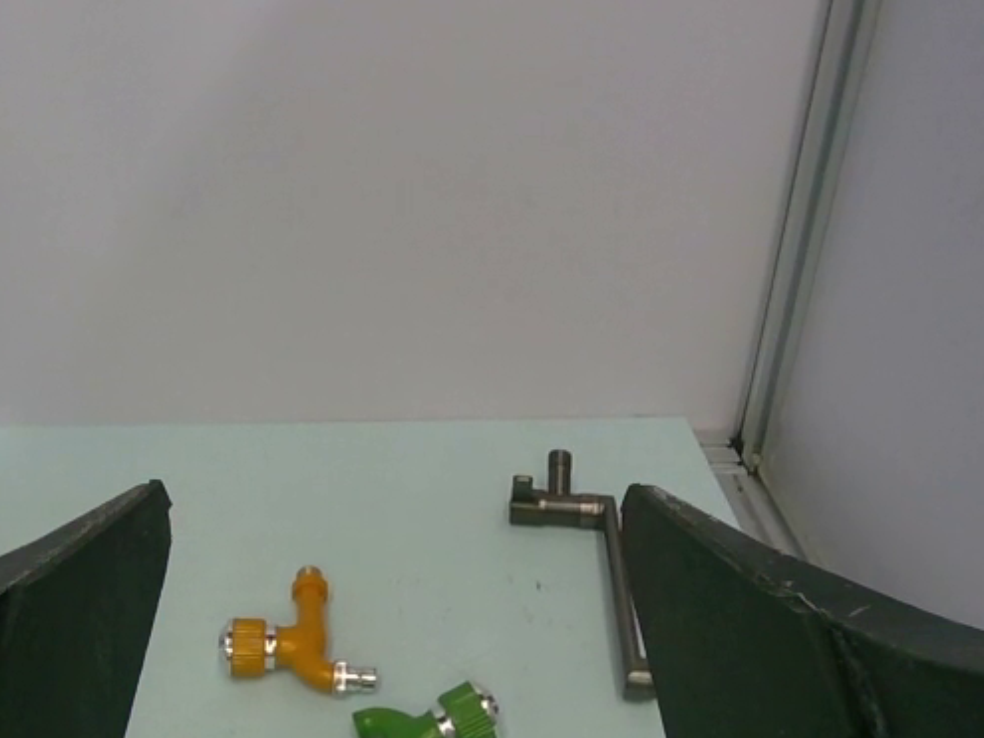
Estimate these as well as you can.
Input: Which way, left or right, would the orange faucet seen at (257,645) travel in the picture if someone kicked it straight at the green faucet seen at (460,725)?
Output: right
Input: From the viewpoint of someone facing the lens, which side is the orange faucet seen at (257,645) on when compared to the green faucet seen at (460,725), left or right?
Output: right
